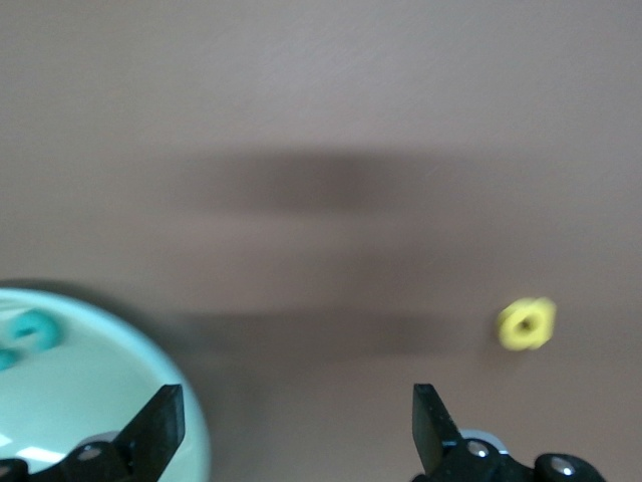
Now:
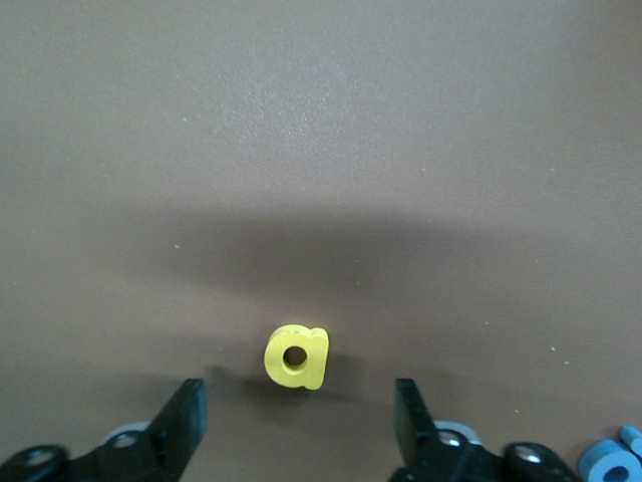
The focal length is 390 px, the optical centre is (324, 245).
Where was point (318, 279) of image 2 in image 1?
[541, 262]
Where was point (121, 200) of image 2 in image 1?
[394, 232]
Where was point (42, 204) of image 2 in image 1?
[336, 245]
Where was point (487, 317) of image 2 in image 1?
out of view
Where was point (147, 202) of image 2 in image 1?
[413, 230]
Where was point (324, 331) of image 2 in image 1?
[548, 298]
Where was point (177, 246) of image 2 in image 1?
[436, 257]
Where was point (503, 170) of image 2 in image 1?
out of view
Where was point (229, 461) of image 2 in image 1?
[478, 398]
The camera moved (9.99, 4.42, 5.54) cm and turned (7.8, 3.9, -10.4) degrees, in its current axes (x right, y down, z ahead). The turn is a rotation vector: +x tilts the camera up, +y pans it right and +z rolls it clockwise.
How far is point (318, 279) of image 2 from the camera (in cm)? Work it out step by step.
Match in image 1: (541, 262)
Lens distortion: small
Without the rotation = (541, 262) rotated by (-7.8, -3.9, 10.4) degrees = (501, 350)
Parallax in x = 501 - 318 = 183 px
Pixels from centre = 501 - 324 = 177 px
Depth = (focal length * move right - pixels from centre * move ahead) / parallax = (390 * 9.99 - 177 * 5.54) / 183 = (3896.1 - 980.58) / 183 = 2915.52 / 183 = 15.9 cm
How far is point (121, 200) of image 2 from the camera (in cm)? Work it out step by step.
Match in image 1: (394, 232)
Lens distortion: small
Without the rotation = (394, 232) rotated by (-7.8, -3.9, 10.4) degrees = (364, 295)
Parallax in x = 364 - 121 = 243 px
Pixels from centre = 364 - 324 = 40 px
Depth = (focal length * move right - pixels from centre * move ahead) / parallax = (390 * 9.99 - 40 * 5.54) / 243 = (3896.1 - 221.6) / 243 = 3674.5 / 243 = 15.1 cm
